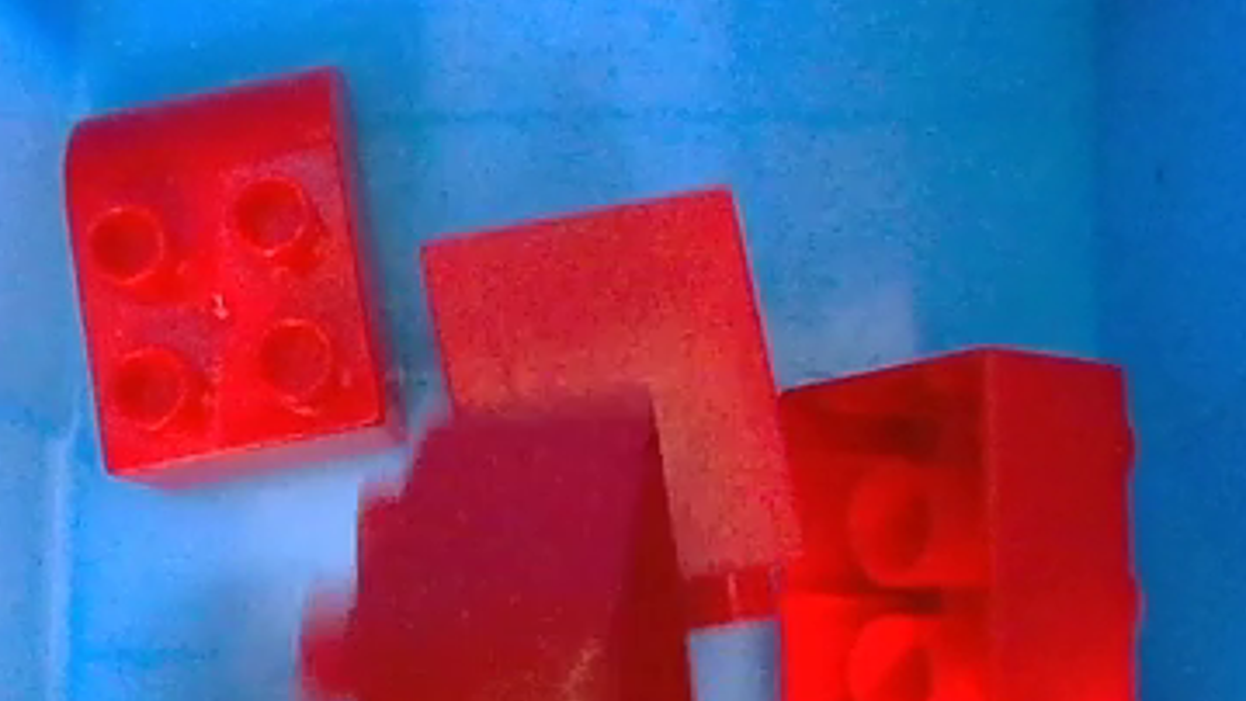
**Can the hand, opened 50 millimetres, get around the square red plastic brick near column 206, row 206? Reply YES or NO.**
YES

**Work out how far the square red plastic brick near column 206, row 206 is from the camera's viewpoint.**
150 millimetres

